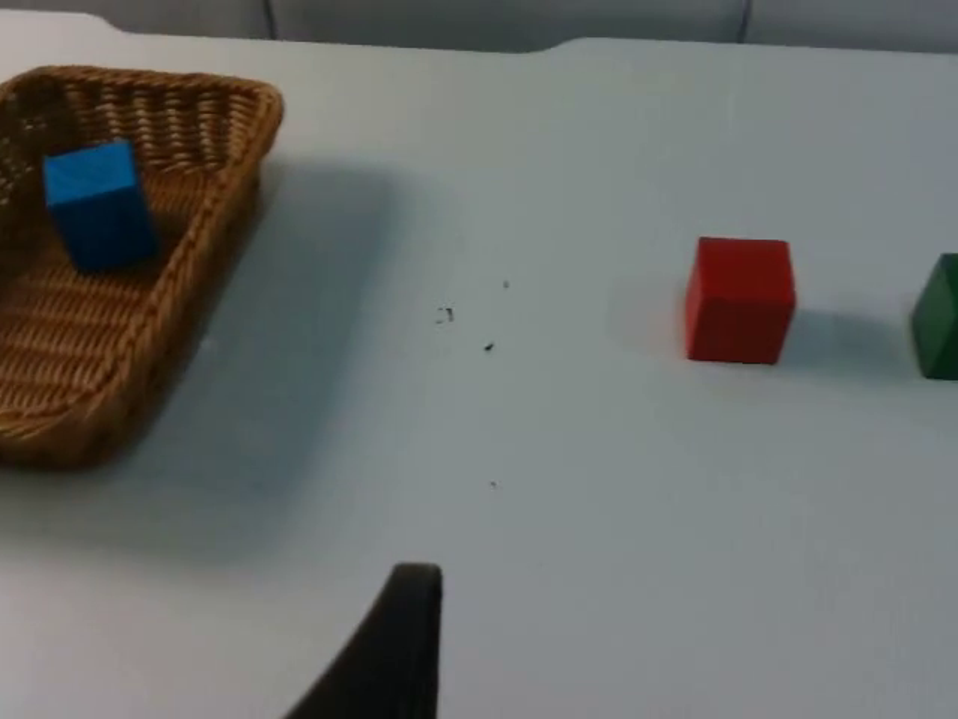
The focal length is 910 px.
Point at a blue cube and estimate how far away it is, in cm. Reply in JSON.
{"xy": [98, 204], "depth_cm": 52.4}
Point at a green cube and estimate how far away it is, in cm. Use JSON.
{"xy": [940, 313], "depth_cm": 49.8}
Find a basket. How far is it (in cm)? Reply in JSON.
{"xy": [225, 195], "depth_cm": 51.7}
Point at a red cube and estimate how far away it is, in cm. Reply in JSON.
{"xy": [741, 298], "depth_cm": 47.6}
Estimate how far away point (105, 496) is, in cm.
46.5
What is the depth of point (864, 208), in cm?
59.7
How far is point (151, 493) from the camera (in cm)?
46.5
